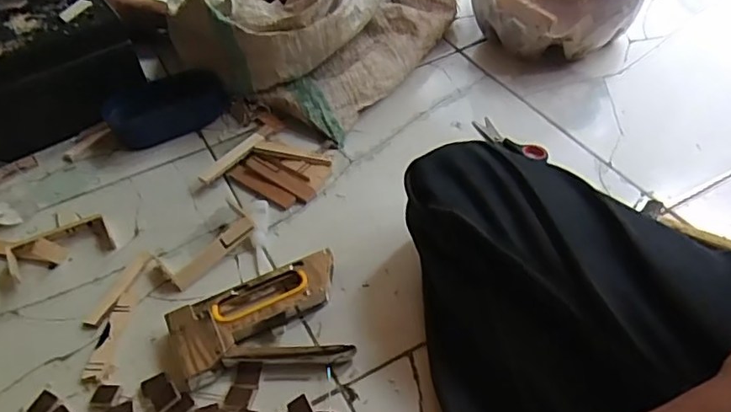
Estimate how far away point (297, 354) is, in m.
0.526
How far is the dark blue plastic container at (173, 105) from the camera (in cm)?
80.1
